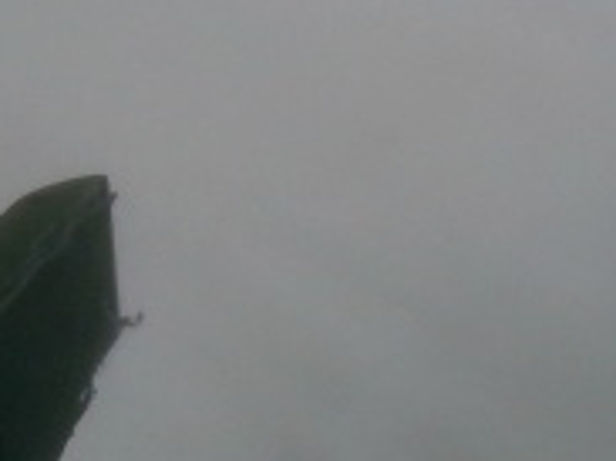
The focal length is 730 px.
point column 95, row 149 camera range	9.3 in
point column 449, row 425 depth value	6.7 in
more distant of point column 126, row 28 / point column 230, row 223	Point column 126, row 28
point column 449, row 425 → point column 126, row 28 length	7.8 in
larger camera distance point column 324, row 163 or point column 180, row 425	Point column 324, row 163
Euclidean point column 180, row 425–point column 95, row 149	4.1 in
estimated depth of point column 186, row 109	9.8 in
